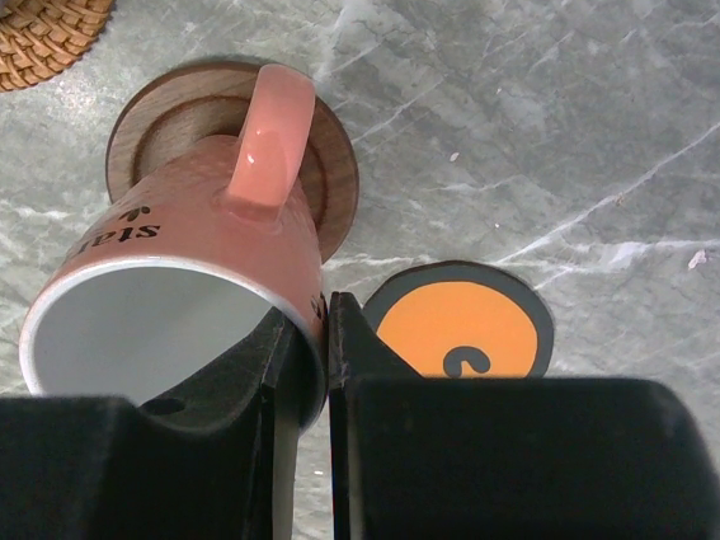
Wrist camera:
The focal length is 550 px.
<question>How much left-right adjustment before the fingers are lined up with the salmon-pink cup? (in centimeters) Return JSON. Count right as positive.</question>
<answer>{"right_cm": -2.2}</answer>
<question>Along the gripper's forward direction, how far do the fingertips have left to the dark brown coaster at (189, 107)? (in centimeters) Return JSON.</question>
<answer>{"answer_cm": 6.7}</answer>
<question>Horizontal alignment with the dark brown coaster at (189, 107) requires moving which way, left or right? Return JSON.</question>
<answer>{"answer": "left"}</answer>
